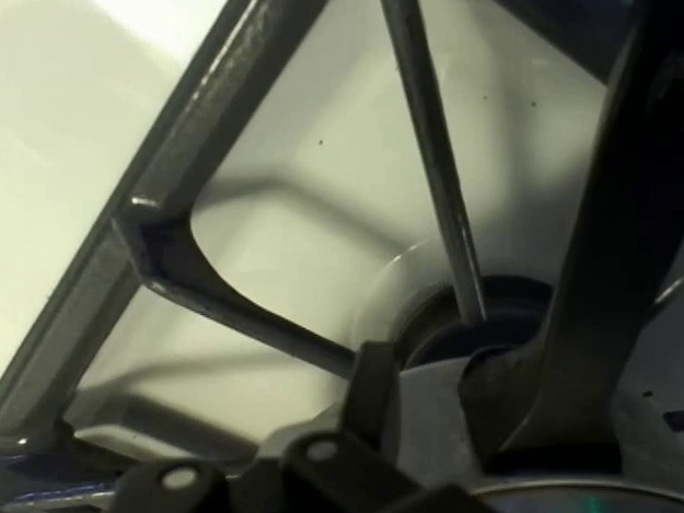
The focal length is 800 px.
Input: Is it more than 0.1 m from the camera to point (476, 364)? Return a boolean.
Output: True
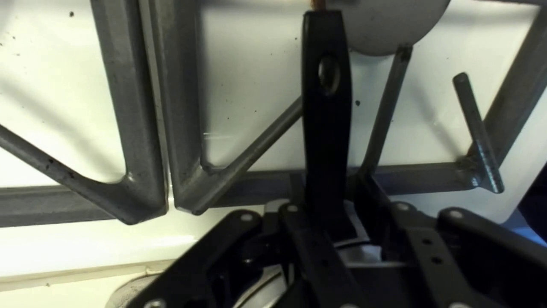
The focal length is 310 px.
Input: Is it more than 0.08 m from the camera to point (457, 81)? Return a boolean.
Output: True
